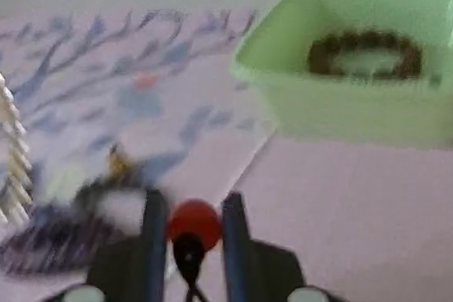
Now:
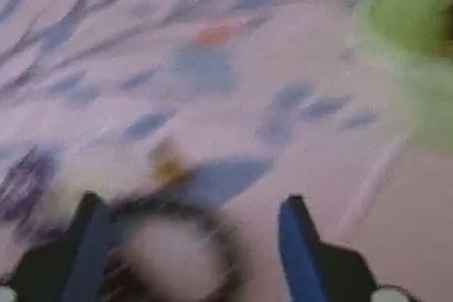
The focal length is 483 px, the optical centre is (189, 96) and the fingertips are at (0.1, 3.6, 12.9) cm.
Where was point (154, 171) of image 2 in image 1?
[110, 164]
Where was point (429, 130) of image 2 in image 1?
[291, 123]
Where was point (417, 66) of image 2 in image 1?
[285, 84]
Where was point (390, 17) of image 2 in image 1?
[263, 53]
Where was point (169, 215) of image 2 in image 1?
[121, 190]
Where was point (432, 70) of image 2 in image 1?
[295, 85]
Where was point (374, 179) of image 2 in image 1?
[253, 157]
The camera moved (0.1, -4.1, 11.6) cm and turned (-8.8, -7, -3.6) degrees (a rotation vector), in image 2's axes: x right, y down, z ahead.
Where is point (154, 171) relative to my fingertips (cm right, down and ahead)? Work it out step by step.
Same point in image 1: (110, 164)
Lens distortion: small
Without the rotation = (110, 164) rotated by (8.8, 7, 3.6) degrees = (168, 86)
Shift in y = 86 - 171 = -85 px
Pixels from centre = 86 - 96 = -10 px
Depth = (focal length * move down - pixels from centre * move ahead) / shift = (483 * (-4.1) - (-10) * 11.6) / (-85) = (-1980.3 - (-116)) / (-85) = -1864.3 / (-85) = 21.9 cm
Right of the camera = (x - centre x) * depth / focal length = (154 - 189) * 21.9 / 483 = -1.6 cm
Down from the camera = (y - centre y) * depth / focal length = (171 - 96) * 21.9 / 483 = 3.4 cm
From the fingertips = (right, down, depth) - fingertips = (-1.6, 3.4, 21.9) - (0.1, 3.6, 12.9) = (-1.7, -0.2, 9.0) cm
Between the fingers? no
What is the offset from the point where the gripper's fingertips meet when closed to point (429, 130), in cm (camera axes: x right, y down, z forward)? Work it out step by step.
Same point in image 1: (291, 123)
Lens distortion: too large to triangulate
Depth: about 18.3 cm
Right of the camera: about 10.0 cm
Down from the camera: about 1.4 cm
From the fingertips = (right, down, depth) - fingertips = (10.0, 1.4, 18.3) - (0.1, 3.6, 12.9) = (9.9, -2.2, 5.4) cm
Between the fingers? no
